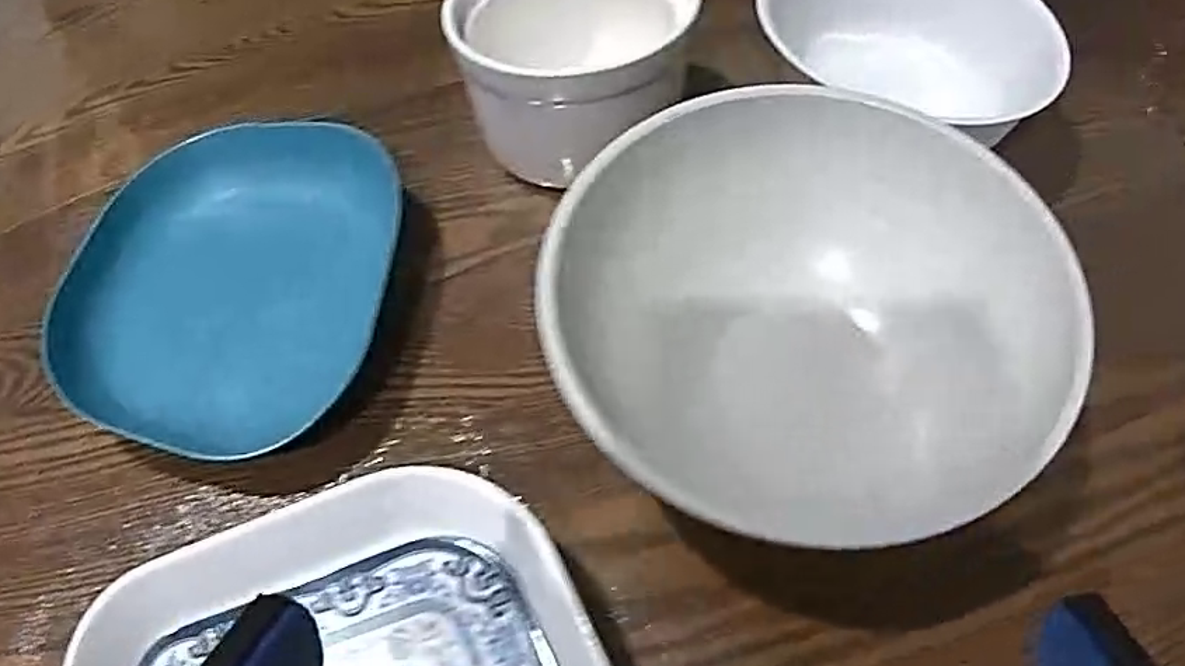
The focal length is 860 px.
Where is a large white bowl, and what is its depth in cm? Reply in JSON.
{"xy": [812, 318], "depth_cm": 26.5}
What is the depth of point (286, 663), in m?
0.098
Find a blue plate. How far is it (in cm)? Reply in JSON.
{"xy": [212, 311], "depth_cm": 26.6}
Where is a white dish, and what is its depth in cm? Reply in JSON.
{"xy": [407, 565], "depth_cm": 21.7}
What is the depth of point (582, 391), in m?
0.193
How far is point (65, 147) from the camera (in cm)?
31.8
